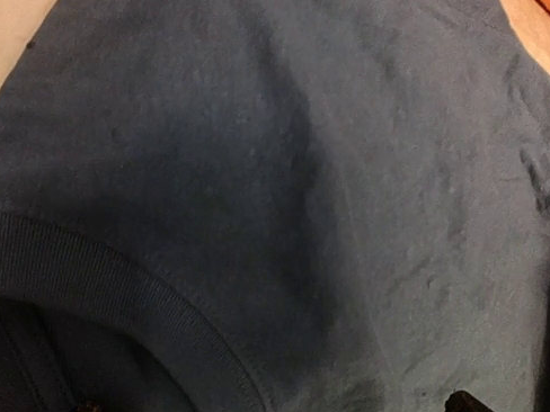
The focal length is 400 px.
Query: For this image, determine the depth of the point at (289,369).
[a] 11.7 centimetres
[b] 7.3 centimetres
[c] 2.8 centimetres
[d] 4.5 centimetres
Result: a
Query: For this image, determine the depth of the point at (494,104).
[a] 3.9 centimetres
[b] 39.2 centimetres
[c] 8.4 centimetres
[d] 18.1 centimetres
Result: d
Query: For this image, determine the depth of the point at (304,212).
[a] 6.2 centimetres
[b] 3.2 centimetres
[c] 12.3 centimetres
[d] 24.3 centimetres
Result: c
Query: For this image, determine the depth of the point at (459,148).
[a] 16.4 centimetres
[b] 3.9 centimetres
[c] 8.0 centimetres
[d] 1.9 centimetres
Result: a
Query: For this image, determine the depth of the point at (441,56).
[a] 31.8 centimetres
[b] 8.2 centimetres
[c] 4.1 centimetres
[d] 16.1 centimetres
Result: d
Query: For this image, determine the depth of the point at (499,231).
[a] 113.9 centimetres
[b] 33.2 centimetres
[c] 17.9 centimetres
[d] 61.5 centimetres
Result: c
